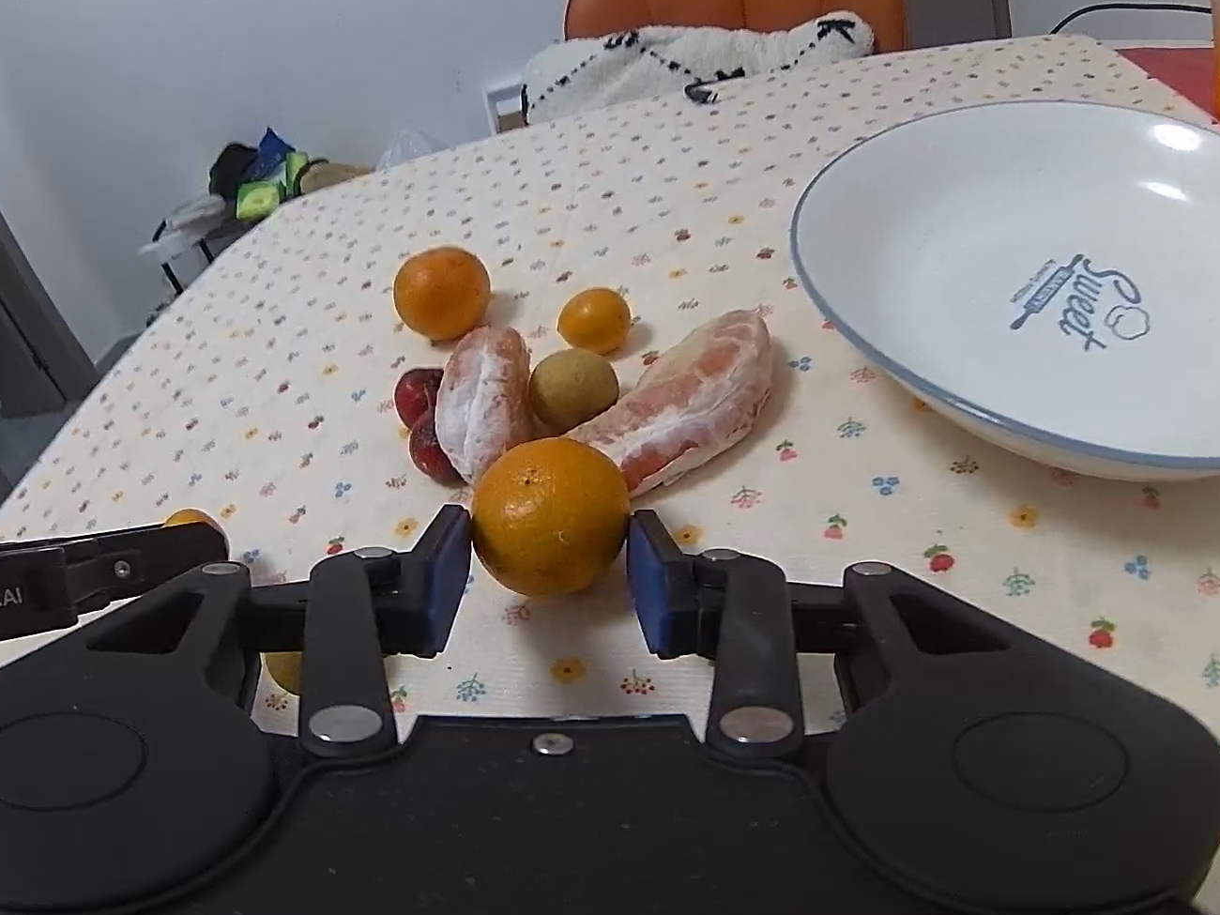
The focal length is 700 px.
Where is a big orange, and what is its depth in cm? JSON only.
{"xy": [550, 516], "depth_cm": 13.9}
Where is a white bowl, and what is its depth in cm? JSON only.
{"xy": [909, 298], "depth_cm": 20.9}
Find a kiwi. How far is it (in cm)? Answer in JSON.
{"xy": [573, 389], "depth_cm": 21.4}
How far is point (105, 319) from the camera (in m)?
2.41
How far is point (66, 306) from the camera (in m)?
2.31
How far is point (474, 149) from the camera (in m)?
0.53
